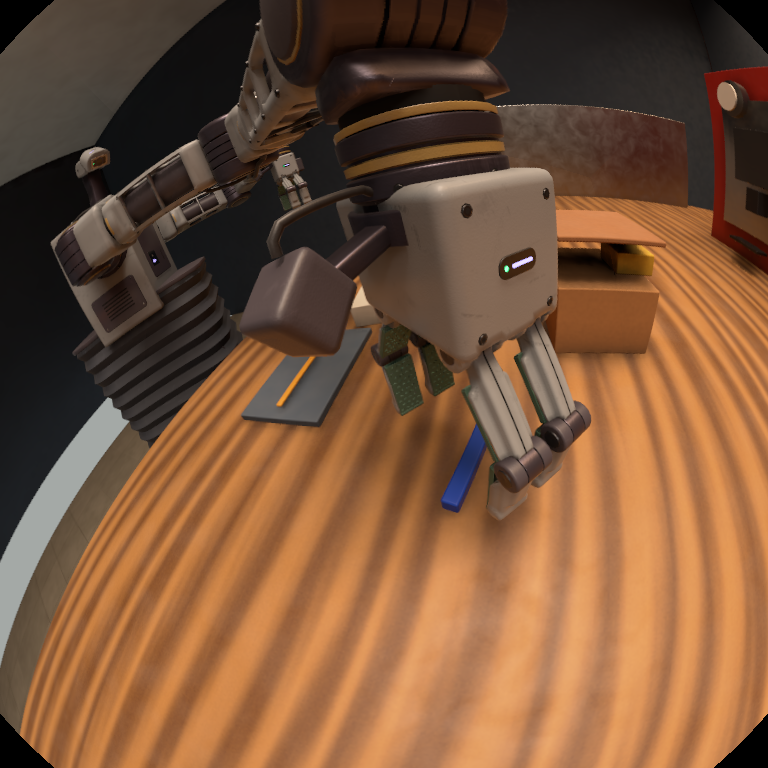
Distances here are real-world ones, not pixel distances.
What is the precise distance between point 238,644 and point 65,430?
492.6 centimetres

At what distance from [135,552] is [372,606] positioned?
0.282m

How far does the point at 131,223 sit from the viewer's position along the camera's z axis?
12.65 inches

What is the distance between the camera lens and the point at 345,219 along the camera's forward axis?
0.122 m

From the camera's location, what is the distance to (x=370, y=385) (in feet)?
1.130

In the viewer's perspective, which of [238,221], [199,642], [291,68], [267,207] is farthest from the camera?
[238,221]

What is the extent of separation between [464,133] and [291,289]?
0.068m

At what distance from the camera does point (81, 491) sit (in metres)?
1.735

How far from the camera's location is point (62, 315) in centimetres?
243.9

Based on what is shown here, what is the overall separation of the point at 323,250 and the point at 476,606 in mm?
3143

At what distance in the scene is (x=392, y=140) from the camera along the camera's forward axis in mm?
69

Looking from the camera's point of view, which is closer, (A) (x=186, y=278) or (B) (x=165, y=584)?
(B) (x=165, y=584)

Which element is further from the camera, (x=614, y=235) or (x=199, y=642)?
(x=614, y=235)

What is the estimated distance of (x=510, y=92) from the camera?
4.572 ft

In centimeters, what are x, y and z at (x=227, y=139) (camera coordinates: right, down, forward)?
(-20.7, -32.3, 27.4)

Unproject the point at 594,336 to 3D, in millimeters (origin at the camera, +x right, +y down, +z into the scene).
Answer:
(227, -51, 272)

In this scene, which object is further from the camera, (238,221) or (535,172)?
(238,221)

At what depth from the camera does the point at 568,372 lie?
0.908 ft

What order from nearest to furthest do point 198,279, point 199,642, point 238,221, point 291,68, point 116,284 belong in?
point 291,68
point 199,642
point 116,284
point 198,279
point 238,221

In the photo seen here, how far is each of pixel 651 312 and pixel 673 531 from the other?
0.218 metres

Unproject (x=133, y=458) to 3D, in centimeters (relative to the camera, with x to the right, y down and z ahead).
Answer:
(-209.9, 62.4, 189.9)

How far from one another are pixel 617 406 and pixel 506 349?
143 millimetres

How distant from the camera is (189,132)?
2067 millimetres
